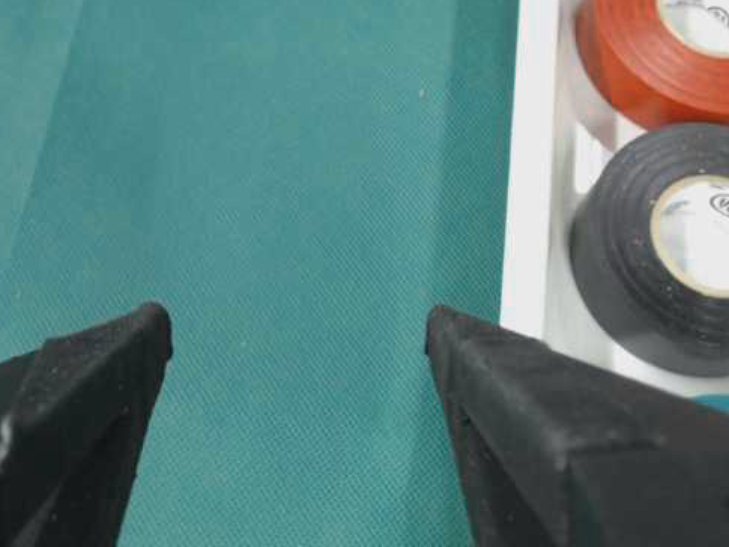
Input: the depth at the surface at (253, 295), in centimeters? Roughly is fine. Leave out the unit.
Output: 27
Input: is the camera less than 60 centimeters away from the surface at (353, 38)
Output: Yep
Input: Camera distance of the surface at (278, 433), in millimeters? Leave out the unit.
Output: 257
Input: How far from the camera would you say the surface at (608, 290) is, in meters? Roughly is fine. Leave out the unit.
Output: 0.26
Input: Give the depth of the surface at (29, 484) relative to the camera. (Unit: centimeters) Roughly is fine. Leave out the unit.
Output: 10
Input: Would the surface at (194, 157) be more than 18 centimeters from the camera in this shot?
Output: Yep
